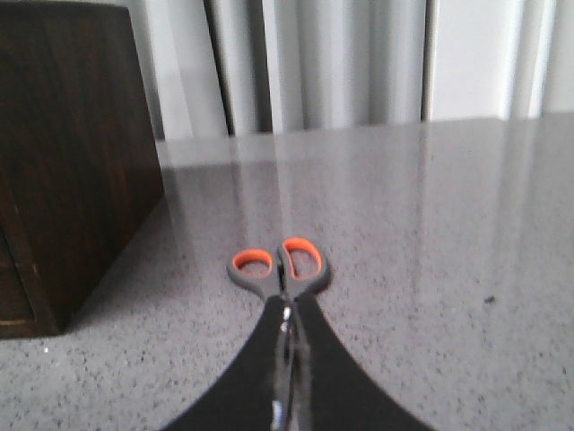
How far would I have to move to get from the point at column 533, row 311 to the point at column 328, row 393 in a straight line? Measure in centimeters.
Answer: About 26.6 cm.
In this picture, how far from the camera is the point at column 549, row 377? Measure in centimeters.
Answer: About 23.7 cm.
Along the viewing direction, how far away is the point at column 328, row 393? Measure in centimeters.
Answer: About 7.0 cm.
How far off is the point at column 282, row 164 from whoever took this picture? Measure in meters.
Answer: About 0.598 m.
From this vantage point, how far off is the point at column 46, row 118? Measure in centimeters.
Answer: About 28.9 cm.
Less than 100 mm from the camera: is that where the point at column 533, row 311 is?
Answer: No.
